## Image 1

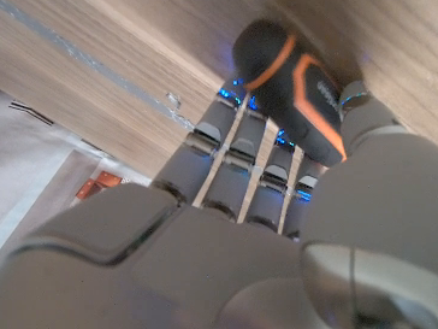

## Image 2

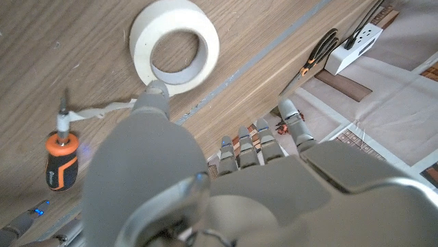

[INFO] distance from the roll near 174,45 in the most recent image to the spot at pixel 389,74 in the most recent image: 24.4 in
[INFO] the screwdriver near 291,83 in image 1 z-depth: 3.9 in
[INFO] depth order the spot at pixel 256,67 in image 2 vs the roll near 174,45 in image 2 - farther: The spot at pixel 256,67 in image 2
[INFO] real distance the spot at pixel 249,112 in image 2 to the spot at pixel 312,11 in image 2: 10.3 in
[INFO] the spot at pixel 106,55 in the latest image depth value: 7.2 in
